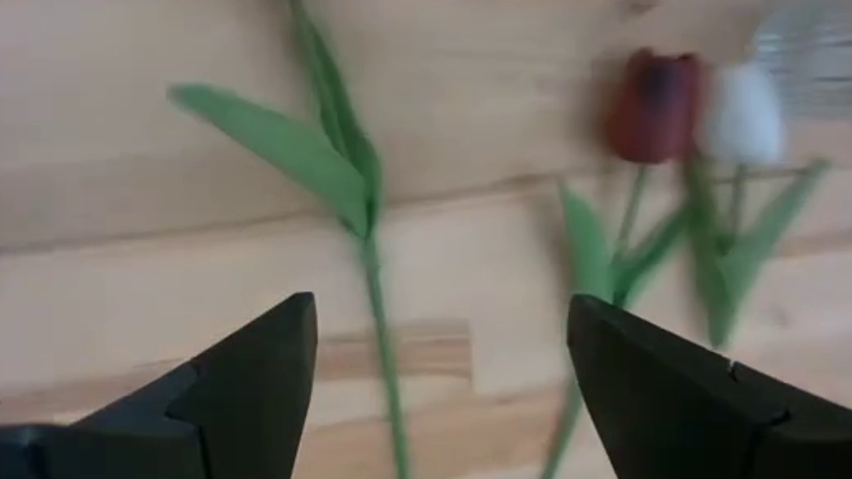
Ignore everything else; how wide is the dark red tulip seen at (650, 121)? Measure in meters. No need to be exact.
Close to 0.03 m.

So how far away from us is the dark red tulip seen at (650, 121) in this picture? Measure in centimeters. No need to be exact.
About 22 cm.

